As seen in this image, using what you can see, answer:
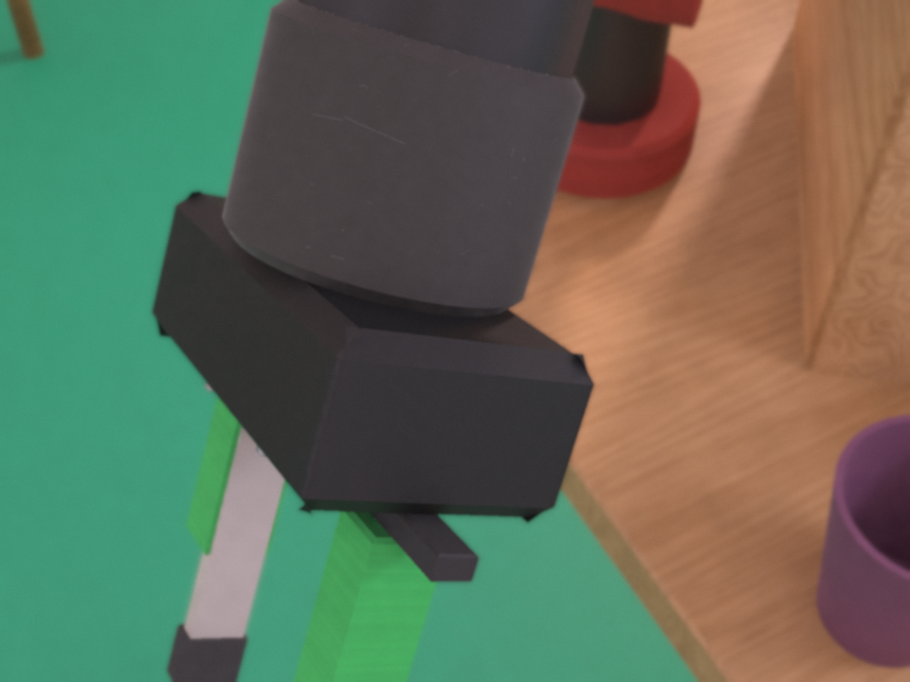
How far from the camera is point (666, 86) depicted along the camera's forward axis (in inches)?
27.28

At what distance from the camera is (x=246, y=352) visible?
0.869 feet

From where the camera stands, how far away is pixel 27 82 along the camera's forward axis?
1691 millimetres

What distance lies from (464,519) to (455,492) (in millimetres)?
1032

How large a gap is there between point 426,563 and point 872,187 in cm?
34.9

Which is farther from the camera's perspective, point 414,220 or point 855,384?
point 855,384

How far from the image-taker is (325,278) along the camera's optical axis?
252 millimetres

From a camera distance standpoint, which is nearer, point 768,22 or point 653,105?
point 653,105

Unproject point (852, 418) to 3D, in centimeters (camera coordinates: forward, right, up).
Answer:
(59.8, 18.2, -3.5)

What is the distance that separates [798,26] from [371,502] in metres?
0.598

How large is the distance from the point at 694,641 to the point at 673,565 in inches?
1.29

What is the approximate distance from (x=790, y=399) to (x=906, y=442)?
10.5 cm

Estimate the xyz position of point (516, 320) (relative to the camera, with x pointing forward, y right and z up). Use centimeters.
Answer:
(27.3, 1.3, 0.4)

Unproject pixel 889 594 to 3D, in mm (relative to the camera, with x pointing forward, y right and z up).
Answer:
(467, 156, -91)

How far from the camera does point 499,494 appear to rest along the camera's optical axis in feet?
0.848

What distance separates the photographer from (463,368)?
0.244 metres

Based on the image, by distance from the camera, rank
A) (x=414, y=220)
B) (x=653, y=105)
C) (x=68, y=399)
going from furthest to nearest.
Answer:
(x=68, y=399), (x=653, y=105), (x=414, y=220)

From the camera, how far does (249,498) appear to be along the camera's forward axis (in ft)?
1.069

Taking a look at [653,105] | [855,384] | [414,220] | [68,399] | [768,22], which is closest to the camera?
[414,220]

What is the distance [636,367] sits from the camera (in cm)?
61.6

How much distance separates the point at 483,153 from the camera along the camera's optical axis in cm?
24.8

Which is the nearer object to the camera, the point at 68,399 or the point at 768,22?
the point at 768,22

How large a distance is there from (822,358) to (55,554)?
86.9 centimetres
